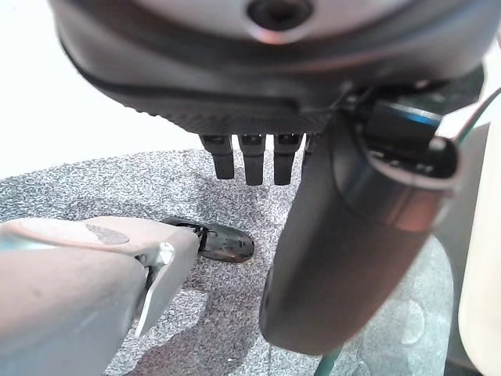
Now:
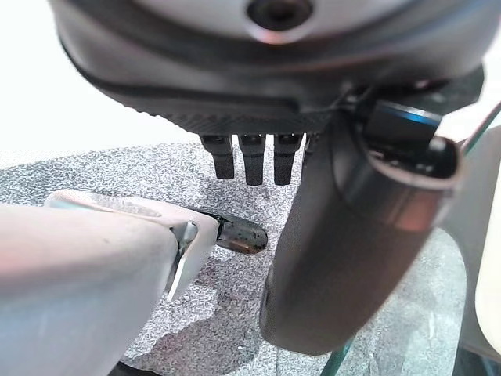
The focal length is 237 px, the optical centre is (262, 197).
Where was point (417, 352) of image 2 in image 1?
[410, 352]
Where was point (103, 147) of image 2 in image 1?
[79, 160]
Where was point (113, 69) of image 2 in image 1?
on the gripper
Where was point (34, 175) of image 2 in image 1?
[5, 192]
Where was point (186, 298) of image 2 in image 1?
[172, 313]
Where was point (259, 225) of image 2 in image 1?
[245, 233]
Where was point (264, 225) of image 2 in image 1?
[251, 233]
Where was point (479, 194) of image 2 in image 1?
[461, 205]
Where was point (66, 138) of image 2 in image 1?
[38, 151]
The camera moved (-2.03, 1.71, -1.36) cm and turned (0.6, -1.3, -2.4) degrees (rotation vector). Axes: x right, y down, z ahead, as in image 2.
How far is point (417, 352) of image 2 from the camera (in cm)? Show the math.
Same point in image 1: (410, 352)
Lens distortion: small
With the camera's turn undone = (410, 352) rotated by (-0.6, 1.3, 2.4) degrees = (412, 364)
Parallax in y = 364 − 352 = 12 px
Pixels from centre = 364 − 197 = 167 px
Depth = (focal length × move down − pixels from centre × move ahead) / parallax = (237 × 1.71 − 167 × (-1.36)) / 12 = (405.27 − (-227.12)) / 12 = 632.39 / 12 = 52.7 cm
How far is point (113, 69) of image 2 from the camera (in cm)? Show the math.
Same point in image 1: it moves with the camera, so can't triangulate
Estimated depth ≈ 5.3 cm
